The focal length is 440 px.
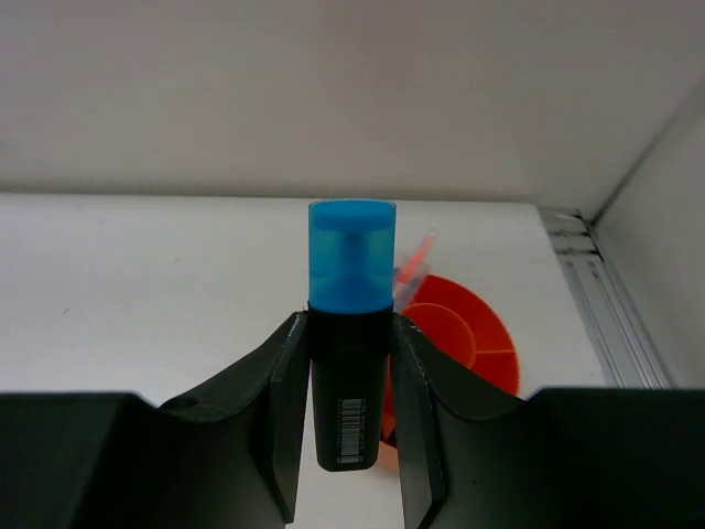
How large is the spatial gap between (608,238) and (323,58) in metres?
0.445

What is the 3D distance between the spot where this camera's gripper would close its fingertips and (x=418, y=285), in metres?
0.228

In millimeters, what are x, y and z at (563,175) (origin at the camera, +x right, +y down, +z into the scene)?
(268, -109, 539)

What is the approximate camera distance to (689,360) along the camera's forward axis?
18.49 inches

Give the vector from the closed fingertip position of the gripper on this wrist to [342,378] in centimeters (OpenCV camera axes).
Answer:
(-0.2, 1.6, -1.0)

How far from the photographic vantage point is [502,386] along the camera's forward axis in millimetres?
336

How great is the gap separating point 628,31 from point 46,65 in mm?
521

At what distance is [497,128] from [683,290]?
0.900 feet

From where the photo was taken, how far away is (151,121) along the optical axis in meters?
0.432

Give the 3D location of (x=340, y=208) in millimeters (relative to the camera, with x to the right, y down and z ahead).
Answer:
(-2, -15, 125)

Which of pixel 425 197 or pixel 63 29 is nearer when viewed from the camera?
pixel 63 29

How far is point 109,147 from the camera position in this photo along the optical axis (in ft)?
1.490

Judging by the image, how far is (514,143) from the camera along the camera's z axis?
49.1 centimetres

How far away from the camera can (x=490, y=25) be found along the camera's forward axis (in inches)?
14.84

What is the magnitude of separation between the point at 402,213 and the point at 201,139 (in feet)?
0.801

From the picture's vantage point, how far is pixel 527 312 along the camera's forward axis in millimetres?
469

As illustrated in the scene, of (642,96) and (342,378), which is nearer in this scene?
(342,378)

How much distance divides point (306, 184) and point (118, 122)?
207 millimetres

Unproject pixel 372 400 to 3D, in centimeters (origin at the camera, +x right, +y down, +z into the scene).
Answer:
(0.8, 4.6, 14.5)

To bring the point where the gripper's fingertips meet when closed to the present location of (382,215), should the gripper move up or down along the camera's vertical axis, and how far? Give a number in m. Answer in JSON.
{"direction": "up", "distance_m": 0.034}

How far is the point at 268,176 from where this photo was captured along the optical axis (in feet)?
1.658

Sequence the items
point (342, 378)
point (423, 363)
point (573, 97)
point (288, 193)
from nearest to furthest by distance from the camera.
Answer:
point (423, 363) → point (342, 378) → point (573, 97) → point (288, 193)

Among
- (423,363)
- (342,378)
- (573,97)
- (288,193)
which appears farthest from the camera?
(288,193)

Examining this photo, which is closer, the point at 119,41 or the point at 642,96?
the point at 119,41

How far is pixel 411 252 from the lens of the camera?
1.636ft

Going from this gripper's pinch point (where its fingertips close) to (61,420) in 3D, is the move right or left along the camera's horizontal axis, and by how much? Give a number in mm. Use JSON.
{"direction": "left", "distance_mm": 22}

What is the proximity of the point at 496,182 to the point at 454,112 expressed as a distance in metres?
0.128
